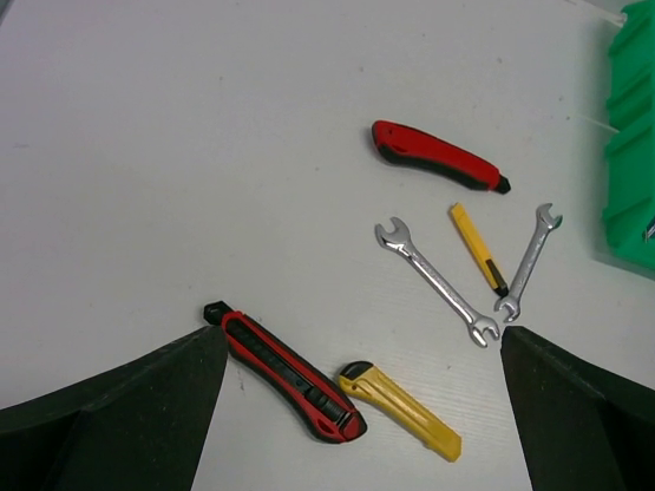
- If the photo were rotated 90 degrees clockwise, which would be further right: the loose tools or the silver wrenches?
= the silver wrenches
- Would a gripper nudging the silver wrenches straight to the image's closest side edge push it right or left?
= right
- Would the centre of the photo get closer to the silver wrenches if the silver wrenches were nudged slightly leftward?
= yes
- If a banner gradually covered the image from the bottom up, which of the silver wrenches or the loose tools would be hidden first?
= the loose tools
